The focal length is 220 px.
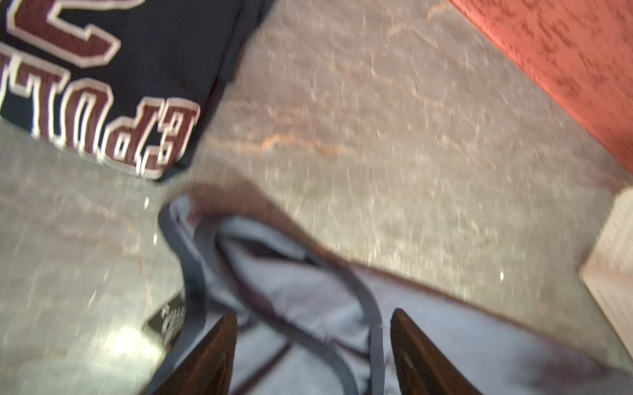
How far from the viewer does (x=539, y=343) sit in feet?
1.043

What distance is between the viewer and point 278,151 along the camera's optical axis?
219 millimetres

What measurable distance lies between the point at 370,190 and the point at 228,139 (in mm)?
155

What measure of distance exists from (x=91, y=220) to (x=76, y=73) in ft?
0.323

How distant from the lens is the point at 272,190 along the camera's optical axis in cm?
21.6

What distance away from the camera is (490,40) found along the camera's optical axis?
0.319m

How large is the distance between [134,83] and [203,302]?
0.552ft

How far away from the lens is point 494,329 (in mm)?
295

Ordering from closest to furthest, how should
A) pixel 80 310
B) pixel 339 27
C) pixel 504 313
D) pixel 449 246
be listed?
pixel 80 310, pixel 339 27, pixel 449 246, pixel 504 313

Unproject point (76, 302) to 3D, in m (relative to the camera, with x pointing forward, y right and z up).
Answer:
(0.168, -0.181, -0.075)

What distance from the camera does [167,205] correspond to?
0.183m

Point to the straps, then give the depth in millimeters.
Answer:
(373,308), 236 millimeters

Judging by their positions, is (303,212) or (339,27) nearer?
(303,212)

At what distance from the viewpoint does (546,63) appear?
13.34 inches

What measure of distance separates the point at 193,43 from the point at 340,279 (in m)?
0.235

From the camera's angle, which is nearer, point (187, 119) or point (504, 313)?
point (187, 119)

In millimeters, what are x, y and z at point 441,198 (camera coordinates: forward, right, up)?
(280, 161, -3)

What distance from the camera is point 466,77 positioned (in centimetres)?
30.1
